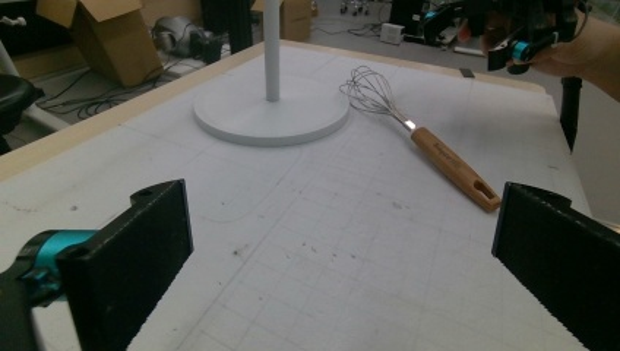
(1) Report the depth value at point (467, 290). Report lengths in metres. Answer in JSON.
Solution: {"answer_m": 0.224}
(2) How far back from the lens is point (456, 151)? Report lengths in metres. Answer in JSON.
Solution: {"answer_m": 0.379}
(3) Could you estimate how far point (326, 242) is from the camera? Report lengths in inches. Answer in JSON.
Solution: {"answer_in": 10.0}
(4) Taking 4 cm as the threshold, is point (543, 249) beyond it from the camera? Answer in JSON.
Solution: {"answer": true}
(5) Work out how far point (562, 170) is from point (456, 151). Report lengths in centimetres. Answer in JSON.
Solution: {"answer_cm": 11.3}
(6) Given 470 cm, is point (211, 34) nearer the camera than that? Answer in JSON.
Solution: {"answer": true}
